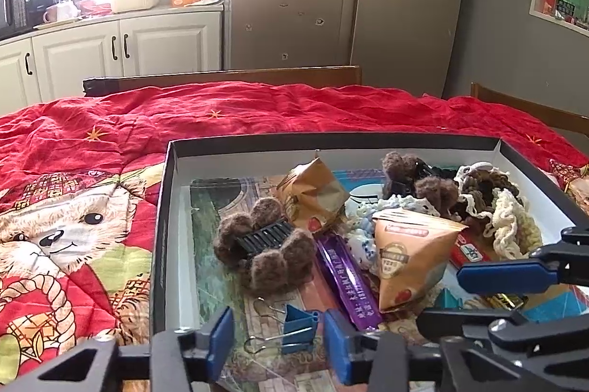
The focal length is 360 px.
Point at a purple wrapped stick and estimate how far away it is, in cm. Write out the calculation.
Location: (346, 281)
Edge pixels: (332, 290), (361, 274)
Size in the image = sqrt((361 - 332)^2 + (290 - 274)^2) = 33 px
Actual size: about 1.8 cm
Distance = focal length * actual size / size in the image = 360 * 1.8 / 33 = 19.6 cm
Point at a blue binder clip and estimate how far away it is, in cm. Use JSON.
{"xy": [298, 330], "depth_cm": 15.5}
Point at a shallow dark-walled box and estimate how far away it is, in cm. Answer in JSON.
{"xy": [163, 211], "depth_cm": 19.6}
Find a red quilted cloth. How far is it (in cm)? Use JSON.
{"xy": [60, 139], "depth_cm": 31.9}
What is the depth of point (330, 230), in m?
0.22
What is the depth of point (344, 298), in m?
0.18
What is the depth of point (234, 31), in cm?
110.2
